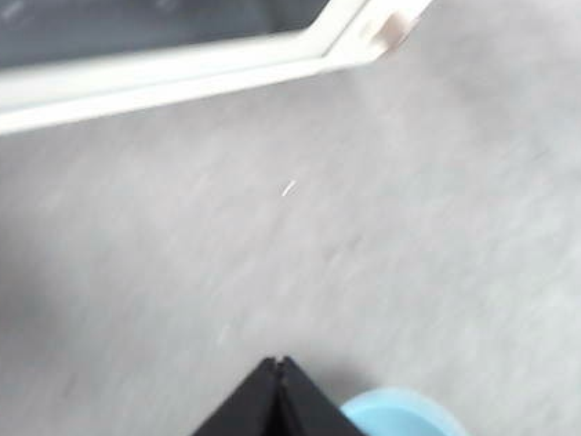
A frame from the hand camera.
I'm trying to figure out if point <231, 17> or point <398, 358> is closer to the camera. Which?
Point <231, 17>.

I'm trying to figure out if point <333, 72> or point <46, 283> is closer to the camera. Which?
Point <46, 283>.

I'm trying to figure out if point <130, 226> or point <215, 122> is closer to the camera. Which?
Point <130, 226>.

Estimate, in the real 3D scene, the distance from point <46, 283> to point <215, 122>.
I'd say 16.6 cm.

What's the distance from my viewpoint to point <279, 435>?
About 11.1 cm from the camera.

